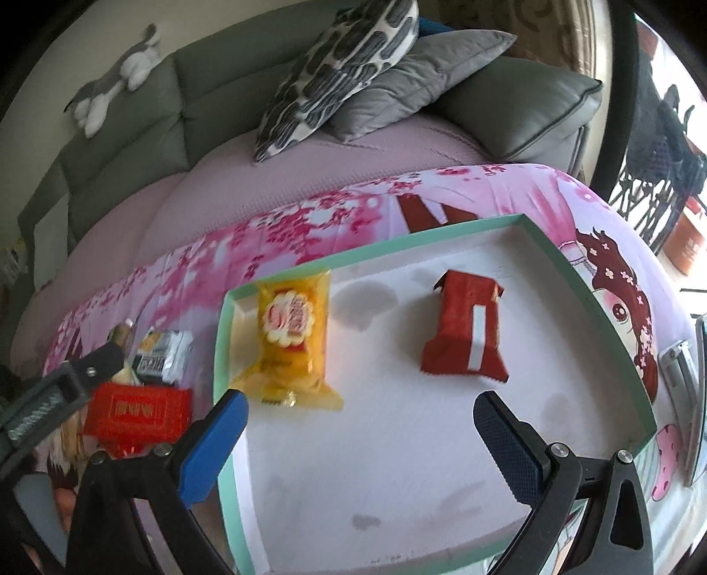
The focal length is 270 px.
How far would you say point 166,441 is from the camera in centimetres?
16.2

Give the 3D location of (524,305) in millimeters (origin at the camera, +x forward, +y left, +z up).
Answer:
(194, -136, 6)

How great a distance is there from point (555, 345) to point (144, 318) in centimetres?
44.1

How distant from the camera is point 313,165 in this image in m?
0.38

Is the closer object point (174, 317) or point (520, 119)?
point (174, 317)

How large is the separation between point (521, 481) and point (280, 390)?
14.3cm

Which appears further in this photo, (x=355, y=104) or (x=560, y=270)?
(x=355, y=104)

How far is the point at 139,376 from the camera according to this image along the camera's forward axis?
0.20 meters

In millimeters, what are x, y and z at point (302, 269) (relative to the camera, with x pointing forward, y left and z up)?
(221, 46, 35)

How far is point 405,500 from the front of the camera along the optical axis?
137mm

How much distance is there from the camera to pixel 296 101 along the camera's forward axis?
35.0cm

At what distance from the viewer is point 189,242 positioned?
354 mm

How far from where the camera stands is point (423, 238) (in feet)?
0.72

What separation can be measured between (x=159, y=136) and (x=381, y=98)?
83.7cm

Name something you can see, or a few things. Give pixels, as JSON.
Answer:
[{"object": "dark metal railing", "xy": [653, 194]}, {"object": "grey cushion", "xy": [424, 75]}]

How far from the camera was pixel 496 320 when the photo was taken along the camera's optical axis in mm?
165

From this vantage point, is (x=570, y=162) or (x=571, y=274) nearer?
(x=571, y=274)

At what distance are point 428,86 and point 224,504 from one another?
0.60m
